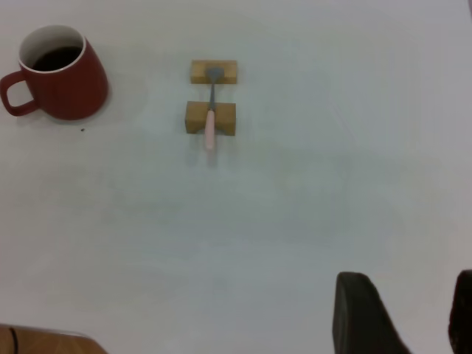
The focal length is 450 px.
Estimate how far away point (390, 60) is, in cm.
62.5
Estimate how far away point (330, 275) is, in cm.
47.9
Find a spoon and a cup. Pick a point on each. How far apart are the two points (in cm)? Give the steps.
Spoon: at (210, 110), depth ≈ 54.0 cm
Cup: at (63, 77), depth ≈ 50.9 cm
Difference across the image ≈ 16.7 cm
Depth difference = 54.0 − 50.9 = 3.1 cm
Straight-line distance = √(difference across the image² + depth difference²) = √(16.7² + 3.1²) = 17.0 cm
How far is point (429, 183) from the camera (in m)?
0.534
